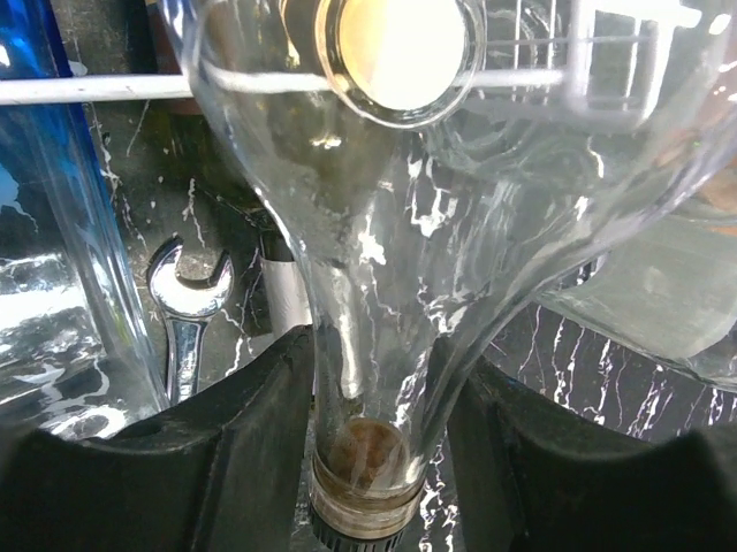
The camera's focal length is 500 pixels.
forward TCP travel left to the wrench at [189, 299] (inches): 2.0
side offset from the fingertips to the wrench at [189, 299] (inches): left 3.2
